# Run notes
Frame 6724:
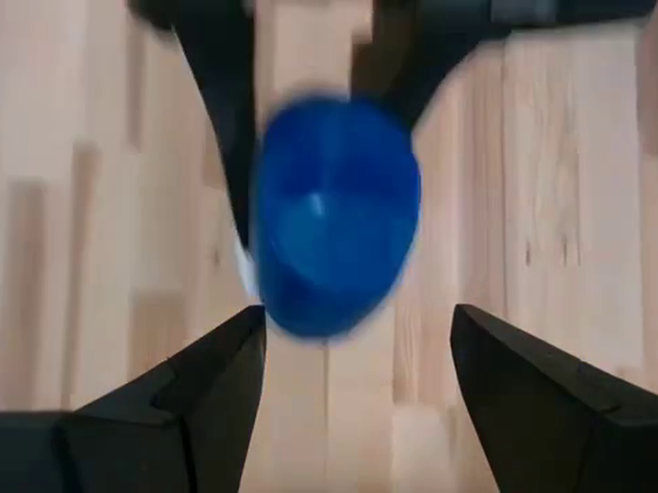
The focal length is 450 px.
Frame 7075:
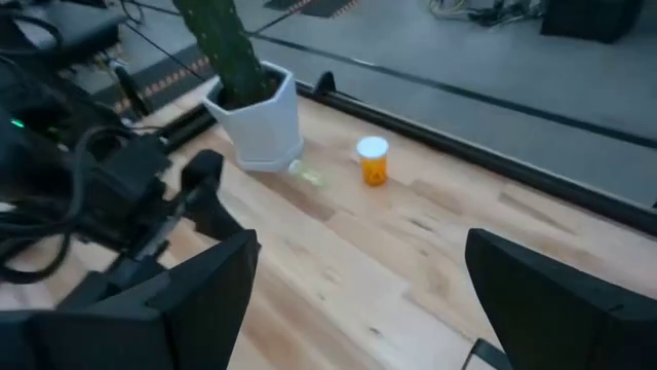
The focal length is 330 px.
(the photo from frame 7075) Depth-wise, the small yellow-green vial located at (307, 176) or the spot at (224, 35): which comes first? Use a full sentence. Measured from the camera, the closer of the small yellow-green vial located at (307, 176) and the spot at (224, 35) is the spot at (224, 35).
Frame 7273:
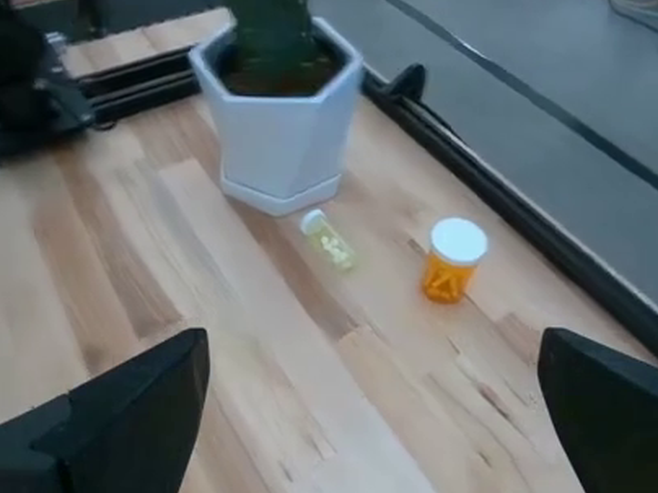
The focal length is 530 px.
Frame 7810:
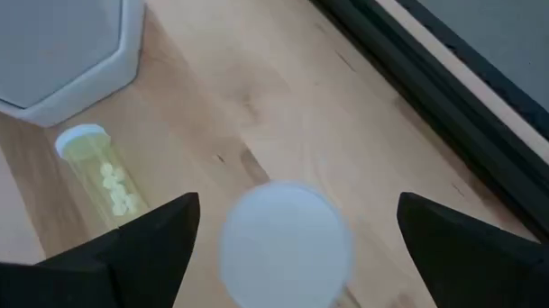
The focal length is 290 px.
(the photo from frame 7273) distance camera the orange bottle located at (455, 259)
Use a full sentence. The depth of the orange bottle located at (455, 259) is 41.5 cm.
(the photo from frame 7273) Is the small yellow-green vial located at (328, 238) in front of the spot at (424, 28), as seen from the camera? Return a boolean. True
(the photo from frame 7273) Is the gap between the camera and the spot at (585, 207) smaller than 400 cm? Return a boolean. True
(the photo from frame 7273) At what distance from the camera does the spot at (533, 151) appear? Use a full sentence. Seen from the camera, the spot at (533, 151) lies at a depth of 204.6 cm.
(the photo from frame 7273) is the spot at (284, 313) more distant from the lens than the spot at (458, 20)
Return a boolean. False
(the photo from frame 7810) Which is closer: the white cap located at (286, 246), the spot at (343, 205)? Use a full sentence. Between the white cap located at (286, 246) and the spot at (343, 205), the one that comes first in depth is the white cap located at (286, 246).
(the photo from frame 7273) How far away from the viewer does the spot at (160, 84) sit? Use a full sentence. The spot at (160, 84) appears at a camera distance of 64.4 cm.
